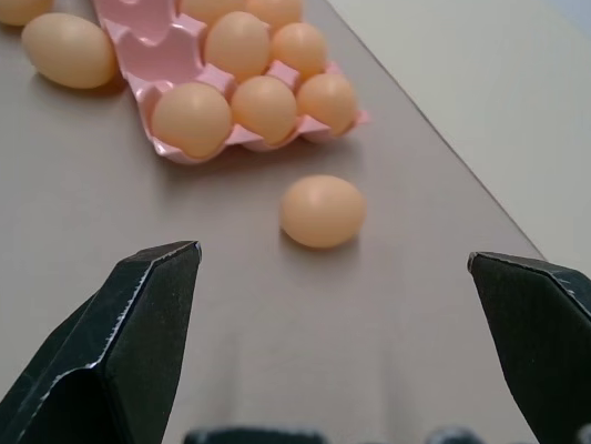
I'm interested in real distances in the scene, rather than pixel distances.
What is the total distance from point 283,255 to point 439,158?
0.153 metres

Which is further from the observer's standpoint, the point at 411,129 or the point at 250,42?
the point at 411,129

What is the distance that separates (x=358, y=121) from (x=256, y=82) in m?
0.078

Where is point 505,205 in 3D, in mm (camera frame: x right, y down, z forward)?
(145, -11, 300)

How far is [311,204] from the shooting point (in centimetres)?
22.5

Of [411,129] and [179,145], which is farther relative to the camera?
[411,129]

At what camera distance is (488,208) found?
295 mm

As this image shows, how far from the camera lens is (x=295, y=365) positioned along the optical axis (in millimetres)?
196

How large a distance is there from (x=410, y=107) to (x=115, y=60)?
213 mm

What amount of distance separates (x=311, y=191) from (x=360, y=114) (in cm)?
9.3

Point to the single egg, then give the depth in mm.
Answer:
[323, 211], 224 mm

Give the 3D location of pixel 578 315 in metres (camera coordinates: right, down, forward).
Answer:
(0.043, 0.014, 0.065)

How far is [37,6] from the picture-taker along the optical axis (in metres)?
0.281

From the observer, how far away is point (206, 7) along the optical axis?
28.2cm

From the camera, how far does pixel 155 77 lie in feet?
0.854

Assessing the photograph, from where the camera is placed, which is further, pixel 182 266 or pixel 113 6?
pixel 113 6

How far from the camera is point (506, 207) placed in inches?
11.81

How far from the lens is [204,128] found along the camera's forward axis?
0.232 metres
